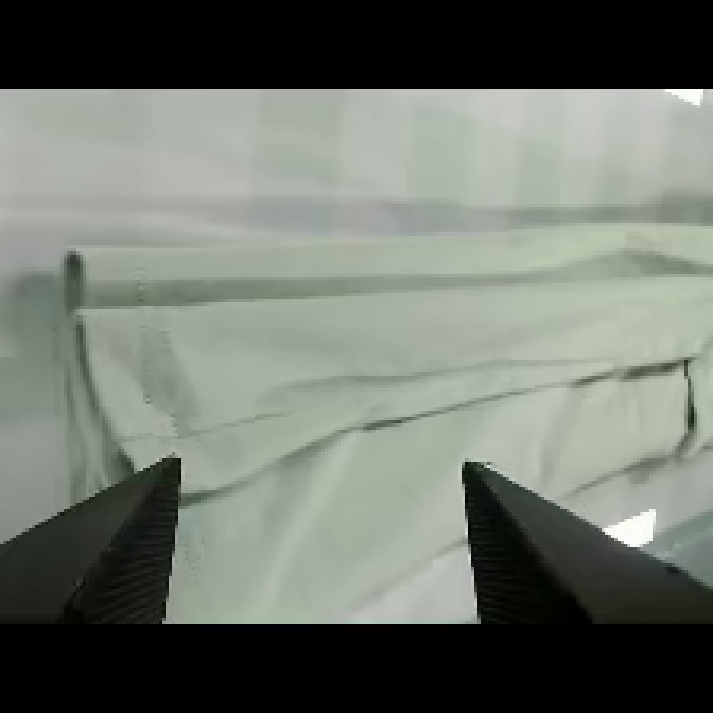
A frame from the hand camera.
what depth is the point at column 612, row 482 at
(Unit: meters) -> That's 0.461 m.
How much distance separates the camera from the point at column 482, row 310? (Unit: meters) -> Looks like 0.347 m.
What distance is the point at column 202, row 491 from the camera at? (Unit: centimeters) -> Close to 24.9 cm.
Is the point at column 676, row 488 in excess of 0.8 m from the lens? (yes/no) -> no
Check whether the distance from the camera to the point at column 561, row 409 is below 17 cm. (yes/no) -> no
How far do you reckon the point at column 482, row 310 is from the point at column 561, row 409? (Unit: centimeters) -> Just about 9.4 cm.
